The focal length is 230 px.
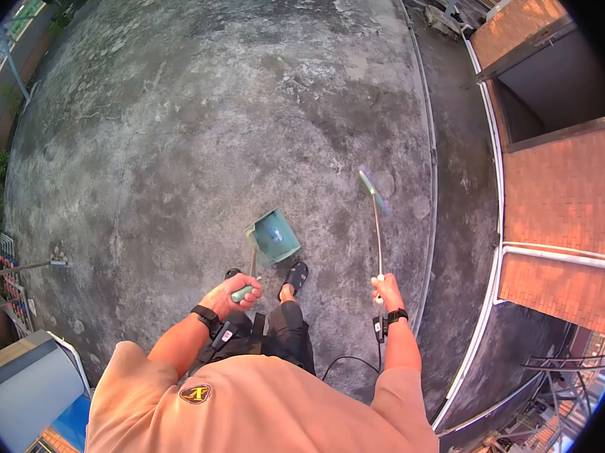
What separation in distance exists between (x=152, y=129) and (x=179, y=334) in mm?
1282

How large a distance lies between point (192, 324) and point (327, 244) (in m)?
0.939

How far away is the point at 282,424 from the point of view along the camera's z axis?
7.36 inches

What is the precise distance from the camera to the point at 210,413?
0.573 ft

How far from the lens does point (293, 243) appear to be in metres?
1.225

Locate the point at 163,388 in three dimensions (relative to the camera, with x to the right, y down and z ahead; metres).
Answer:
(-0.185, 0.222, 0.215)

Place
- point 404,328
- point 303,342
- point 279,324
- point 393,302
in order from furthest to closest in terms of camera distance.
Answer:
1. point 279,324
2. point 303,342
3. point 393,302
4. point 404,328

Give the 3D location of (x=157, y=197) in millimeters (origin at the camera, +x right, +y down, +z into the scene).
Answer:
(-820, -170, 1130)

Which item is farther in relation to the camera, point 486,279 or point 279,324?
point 486,279

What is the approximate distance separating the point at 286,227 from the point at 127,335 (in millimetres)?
1292

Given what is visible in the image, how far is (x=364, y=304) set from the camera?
127.4cm

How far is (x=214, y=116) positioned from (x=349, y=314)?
138.3cm

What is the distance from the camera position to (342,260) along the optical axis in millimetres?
1256

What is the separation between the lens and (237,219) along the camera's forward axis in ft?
3.929

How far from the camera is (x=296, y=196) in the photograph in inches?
48.30

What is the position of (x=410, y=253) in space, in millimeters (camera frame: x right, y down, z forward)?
(660, 164, 1297)

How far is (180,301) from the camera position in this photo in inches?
45.63

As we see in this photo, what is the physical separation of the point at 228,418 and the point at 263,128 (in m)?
1.273

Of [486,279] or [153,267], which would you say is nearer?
[153,267]

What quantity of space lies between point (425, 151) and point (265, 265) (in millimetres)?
1220

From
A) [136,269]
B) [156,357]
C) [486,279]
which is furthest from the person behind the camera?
[486,279]

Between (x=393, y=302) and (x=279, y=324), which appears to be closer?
(x=393, y=302)

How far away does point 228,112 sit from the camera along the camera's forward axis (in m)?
1.168
